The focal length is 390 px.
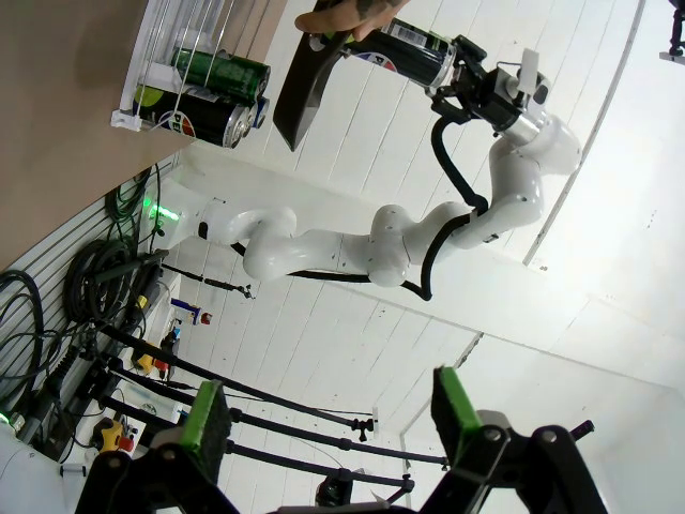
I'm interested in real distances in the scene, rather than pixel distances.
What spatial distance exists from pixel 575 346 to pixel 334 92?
2626mm

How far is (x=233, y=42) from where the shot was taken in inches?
26.01

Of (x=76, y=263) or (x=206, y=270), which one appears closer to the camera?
(x=76, y=263)

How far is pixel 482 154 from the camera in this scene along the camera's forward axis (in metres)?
2.062

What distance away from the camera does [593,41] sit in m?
1.697

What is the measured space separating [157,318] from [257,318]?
1.458 metres

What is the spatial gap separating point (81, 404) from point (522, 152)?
1069mm

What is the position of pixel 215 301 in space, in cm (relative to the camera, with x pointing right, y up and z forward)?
(-82.9, -27.0, 249.6)

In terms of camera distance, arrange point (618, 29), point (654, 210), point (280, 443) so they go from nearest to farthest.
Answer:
point (618, 29), point (654, 210), point (280, 443)

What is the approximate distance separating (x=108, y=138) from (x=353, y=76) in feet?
5.672

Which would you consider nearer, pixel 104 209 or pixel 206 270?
pixel 104 209

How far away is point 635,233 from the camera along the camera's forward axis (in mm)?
2263

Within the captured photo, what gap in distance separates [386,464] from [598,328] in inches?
82.81

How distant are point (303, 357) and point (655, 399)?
4035mm

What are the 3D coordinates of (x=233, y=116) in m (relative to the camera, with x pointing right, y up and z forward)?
(-0.118, 0.161, 0.400)

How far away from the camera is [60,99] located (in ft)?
0.867

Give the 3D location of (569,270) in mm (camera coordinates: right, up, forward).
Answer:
(1620, -66, 2395)

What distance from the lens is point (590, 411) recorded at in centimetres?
318.2

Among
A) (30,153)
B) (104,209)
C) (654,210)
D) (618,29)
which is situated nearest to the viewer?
(30,153)

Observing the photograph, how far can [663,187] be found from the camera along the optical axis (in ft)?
6.800

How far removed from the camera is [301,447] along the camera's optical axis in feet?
9.437

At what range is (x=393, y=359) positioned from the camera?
274.8 cm

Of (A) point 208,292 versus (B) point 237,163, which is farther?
(A) point 208,292
